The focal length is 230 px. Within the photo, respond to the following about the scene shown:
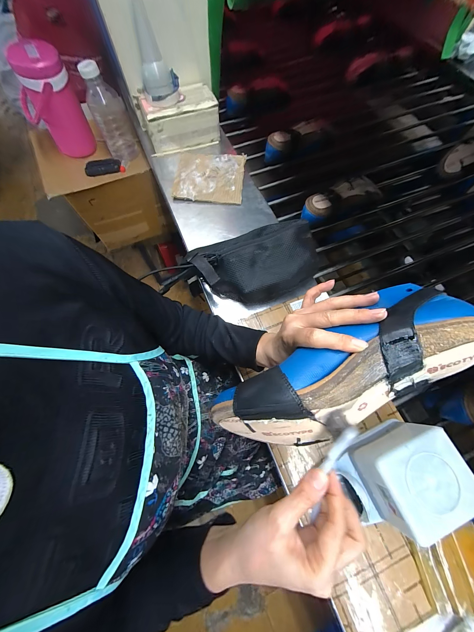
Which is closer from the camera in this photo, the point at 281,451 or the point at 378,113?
the point at 281,451

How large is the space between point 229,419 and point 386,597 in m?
0.380

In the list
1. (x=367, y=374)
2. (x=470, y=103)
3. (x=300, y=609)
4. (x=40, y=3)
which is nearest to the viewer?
(x=367, y=374)

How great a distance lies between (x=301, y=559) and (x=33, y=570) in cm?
18.4

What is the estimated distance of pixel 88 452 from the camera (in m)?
0.164

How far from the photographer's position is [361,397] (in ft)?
0.643

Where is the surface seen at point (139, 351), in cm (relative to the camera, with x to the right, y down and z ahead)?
(-10.3, 3.8, 24.4)

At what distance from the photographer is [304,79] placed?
0.916m

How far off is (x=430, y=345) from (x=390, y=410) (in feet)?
0.948

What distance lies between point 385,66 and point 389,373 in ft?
4.200

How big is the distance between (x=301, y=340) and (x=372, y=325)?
6.6 cm

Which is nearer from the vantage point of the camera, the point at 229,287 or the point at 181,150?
the point at 229,287

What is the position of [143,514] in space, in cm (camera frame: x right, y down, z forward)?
(-8.0, 17.1, 19.7)

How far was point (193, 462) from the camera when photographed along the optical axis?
0.369m

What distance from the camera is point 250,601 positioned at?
915 mm

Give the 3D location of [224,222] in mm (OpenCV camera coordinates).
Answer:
(-30, -230, 564)

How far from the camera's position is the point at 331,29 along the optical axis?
93.0 centimetres

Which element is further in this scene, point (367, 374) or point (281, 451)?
point (281, 451)

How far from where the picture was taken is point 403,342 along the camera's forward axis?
0.188 m

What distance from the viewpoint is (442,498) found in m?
0.277

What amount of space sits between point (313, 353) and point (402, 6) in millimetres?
1357

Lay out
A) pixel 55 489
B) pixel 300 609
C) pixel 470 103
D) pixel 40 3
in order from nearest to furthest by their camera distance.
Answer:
pixel 55 489, pixel 40 3, pixel 470 103, pixel 300 609

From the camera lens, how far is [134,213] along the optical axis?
856mm
